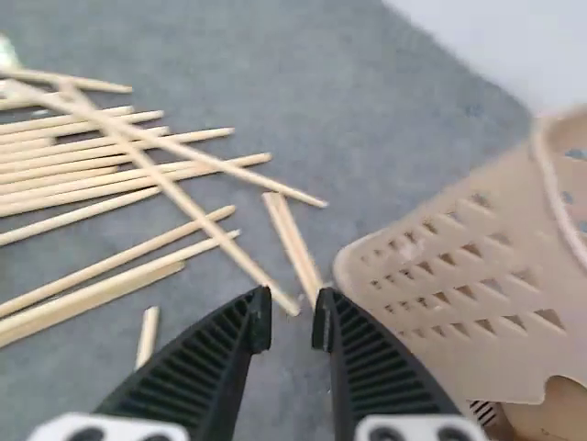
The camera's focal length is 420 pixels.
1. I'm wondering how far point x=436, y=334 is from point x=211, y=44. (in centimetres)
23.8 cm
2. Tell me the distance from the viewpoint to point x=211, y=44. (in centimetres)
29.6 cm
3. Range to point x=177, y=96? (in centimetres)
27.3 cm
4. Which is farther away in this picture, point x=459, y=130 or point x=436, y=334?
point x=459, y=130
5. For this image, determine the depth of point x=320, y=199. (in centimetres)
28.5 cm
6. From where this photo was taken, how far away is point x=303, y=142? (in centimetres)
29.5 cm
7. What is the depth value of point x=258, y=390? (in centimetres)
23.1 cm
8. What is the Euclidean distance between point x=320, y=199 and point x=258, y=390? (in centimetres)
12.6 cm
